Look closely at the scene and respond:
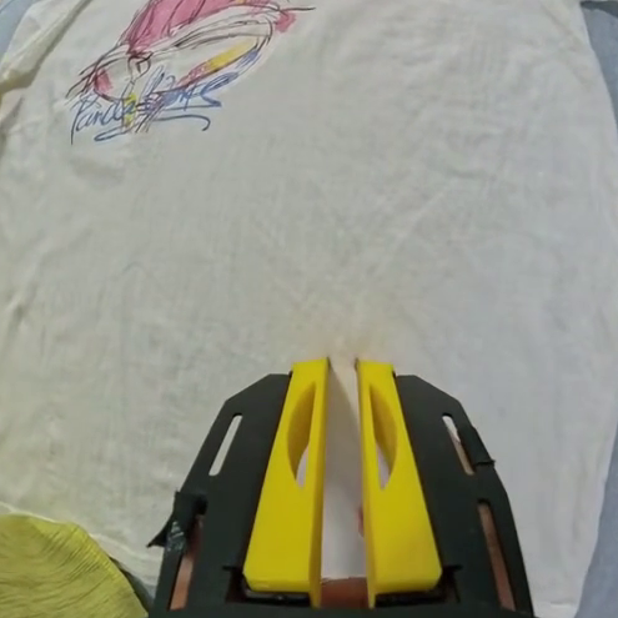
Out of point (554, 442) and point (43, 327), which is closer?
point (554, 442)

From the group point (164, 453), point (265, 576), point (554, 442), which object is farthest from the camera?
point (164, 453)

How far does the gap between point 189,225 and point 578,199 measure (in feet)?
0.80

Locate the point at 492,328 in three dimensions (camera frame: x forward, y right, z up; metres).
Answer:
(0.179, 0.103, -0.008)

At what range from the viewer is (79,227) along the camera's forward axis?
23.9 cm

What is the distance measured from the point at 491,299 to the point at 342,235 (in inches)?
3.60

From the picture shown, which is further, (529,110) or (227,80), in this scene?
(227,80)

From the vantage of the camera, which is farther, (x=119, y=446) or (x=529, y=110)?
(x=119, y=446)

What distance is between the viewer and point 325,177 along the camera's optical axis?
203mm

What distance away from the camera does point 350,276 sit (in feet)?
0.65

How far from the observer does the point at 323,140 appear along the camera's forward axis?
0.671 ft

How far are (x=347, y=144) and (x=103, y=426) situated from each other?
0.25m

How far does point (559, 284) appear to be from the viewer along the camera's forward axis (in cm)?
17.2

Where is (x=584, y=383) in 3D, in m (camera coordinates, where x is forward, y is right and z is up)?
(0.164, 0.165, -0.038)

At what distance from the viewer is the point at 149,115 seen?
0.23 m

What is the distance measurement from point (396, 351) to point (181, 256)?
0.14 metres

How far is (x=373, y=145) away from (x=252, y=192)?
77 millimetres

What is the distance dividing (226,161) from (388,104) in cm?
10.6

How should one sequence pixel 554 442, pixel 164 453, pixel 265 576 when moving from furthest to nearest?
pixel 164 453 > pixel 554 442 > pixel 265 576

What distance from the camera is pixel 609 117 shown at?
0.556ft

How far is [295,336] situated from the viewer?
0.659ft

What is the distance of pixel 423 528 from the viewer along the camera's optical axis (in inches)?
2.29

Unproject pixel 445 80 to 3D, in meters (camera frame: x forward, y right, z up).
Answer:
(0.192, 0.080, 0.151)
